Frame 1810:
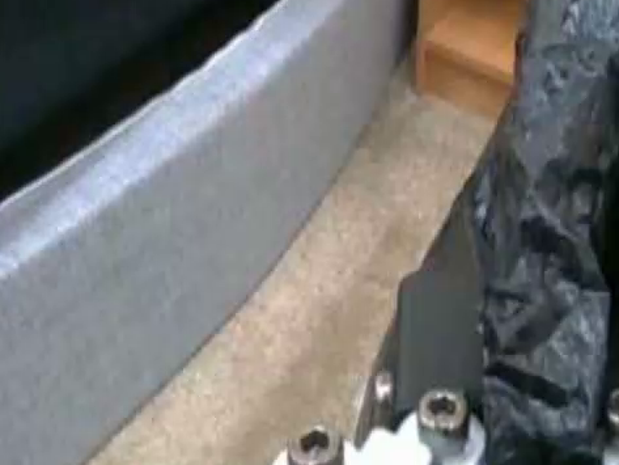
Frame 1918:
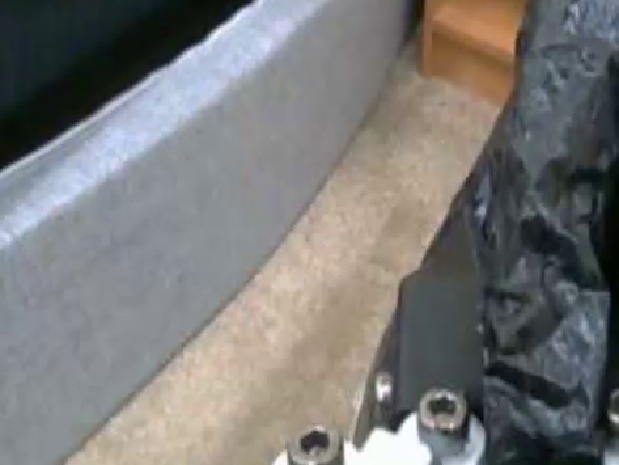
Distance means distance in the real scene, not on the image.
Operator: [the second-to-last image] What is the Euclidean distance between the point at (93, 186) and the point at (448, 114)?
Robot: 19.7 inches
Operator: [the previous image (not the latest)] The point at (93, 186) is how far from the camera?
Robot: 19.7 inches
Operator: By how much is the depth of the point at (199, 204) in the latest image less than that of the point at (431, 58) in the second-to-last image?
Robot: 11.4 inches
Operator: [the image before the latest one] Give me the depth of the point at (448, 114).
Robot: 33.5 inches
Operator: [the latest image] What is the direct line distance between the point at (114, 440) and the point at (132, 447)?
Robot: 0.6 inches
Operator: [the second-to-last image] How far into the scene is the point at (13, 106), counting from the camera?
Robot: 18.9 inches
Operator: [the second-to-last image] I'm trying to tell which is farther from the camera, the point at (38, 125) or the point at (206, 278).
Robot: the point at (206, 278)
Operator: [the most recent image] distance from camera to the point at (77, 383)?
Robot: 20.9 inches
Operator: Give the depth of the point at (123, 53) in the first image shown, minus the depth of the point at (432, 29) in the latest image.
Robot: -11.9 inches
